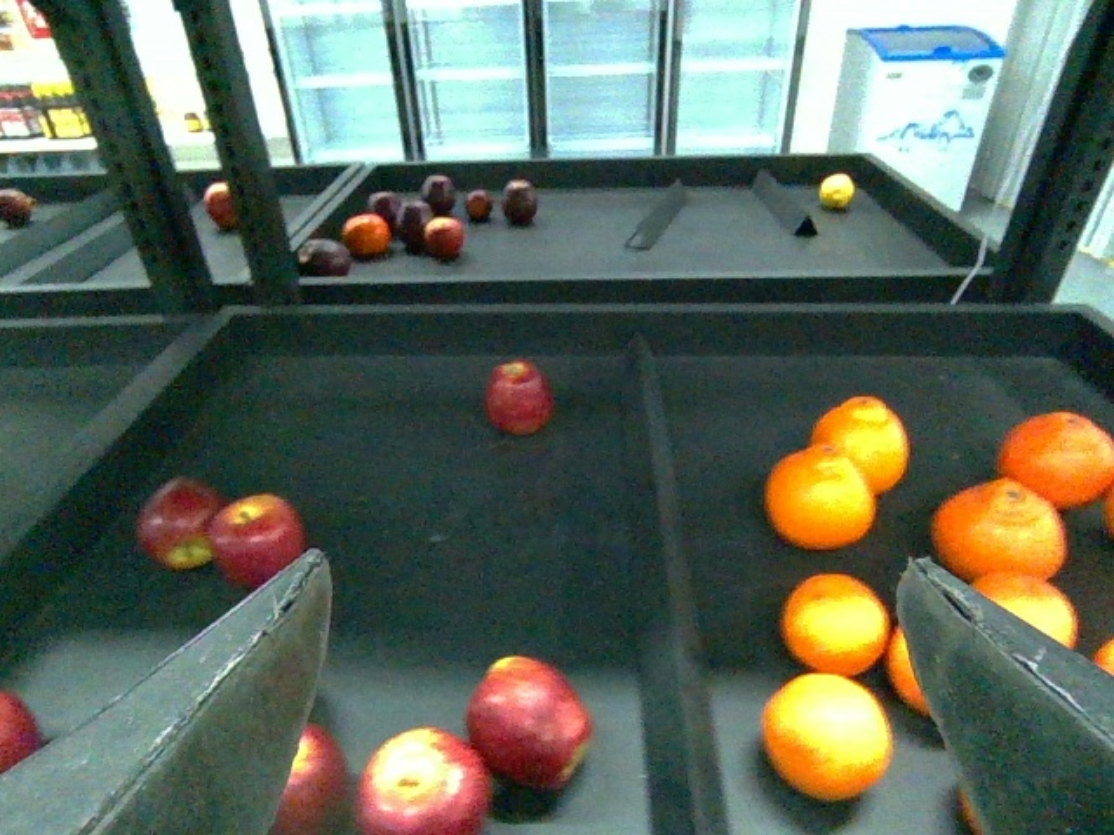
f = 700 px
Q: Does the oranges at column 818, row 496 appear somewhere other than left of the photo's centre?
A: Yes
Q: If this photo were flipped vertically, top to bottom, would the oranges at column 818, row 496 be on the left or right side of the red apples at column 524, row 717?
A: Right
